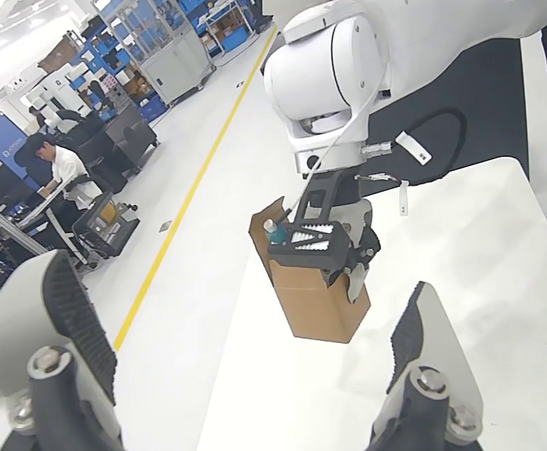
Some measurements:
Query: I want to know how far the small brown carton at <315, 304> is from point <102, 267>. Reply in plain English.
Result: The distance of the small brown carton at <315, 304> from point <102, 267> is about 3.09 m.
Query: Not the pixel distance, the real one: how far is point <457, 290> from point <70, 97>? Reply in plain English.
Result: The 3D distance between point <457, 290> and point <70, 97> comes to 4.96 m.
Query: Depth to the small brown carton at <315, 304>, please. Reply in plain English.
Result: The small brown carton at <315, 304> sits 0.40 m from the camera.
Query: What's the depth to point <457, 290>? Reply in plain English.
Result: The distance from the camera to point <457, 290> comes out to 0.55 m.
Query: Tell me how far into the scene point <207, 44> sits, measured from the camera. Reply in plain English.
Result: Relative to the camera, point <207, 44> sits at a depth of 6.48 m.
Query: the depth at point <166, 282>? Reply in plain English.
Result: The image puts point <166, 282> at a depth of 2.24 m.
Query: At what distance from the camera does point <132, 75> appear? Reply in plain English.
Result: Relative to the camera, point <132, 75> sits at a depth of 5.91 m.
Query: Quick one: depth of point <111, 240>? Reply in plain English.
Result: The camera depth at point <111, 240> is 2.96 m.
